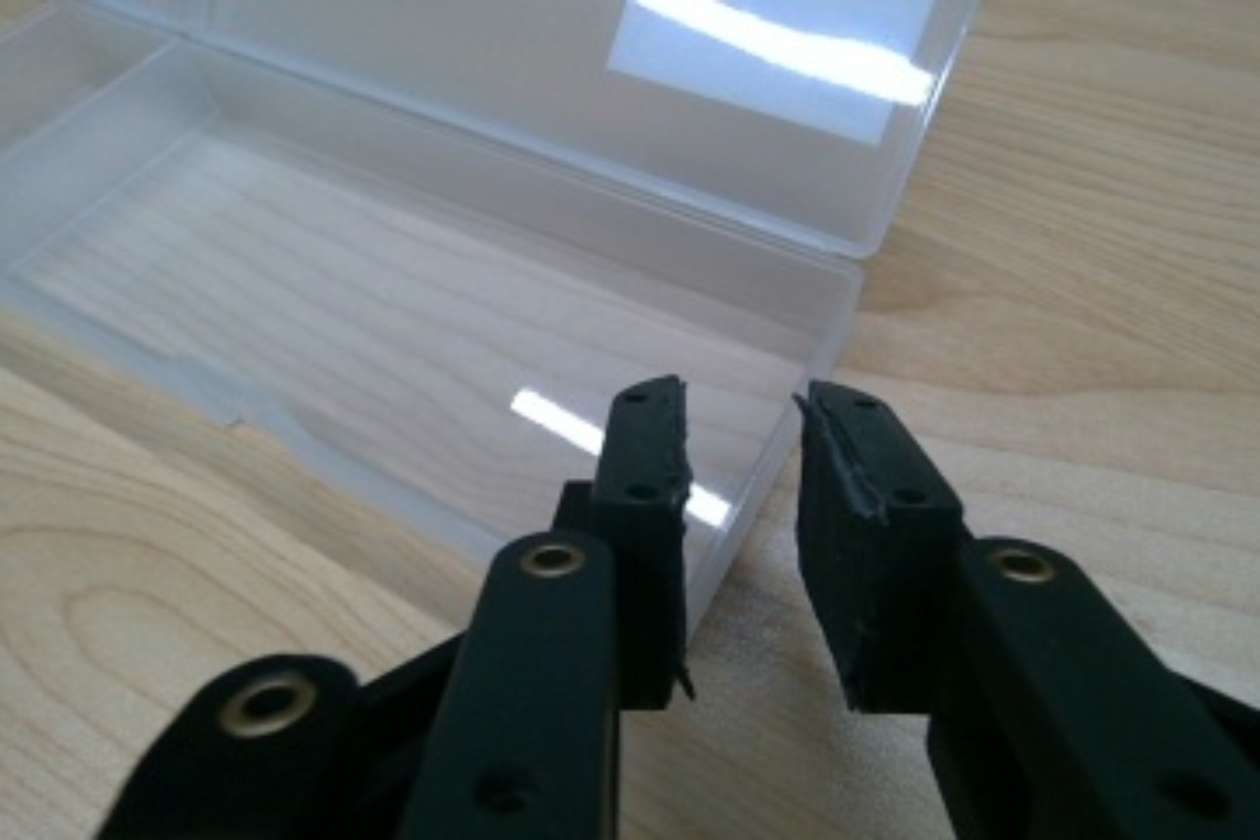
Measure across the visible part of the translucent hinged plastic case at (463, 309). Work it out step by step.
Real size ≈ 17.1 cm
Edge pixels: (19, 309), (852, 309)
Size in pixels = 852 - 19 = 833 px
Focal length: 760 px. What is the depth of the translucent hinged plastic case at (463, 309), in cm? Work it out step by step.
Distance from the camera = focal length × real size / size in pixels = 760 × 17.1 / 833 = 15.6 cm
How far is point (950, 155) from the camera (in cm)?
17.3
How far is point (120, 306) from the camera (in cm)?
15.8
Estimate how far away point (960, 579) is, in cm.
7.0
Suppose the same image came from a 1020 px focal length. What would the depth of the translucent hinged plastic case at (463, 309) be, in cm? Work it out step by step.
Distance from the camera = focal length × real size / size in pixels = 1020 × 17.1 / 833 = 20.9 cm
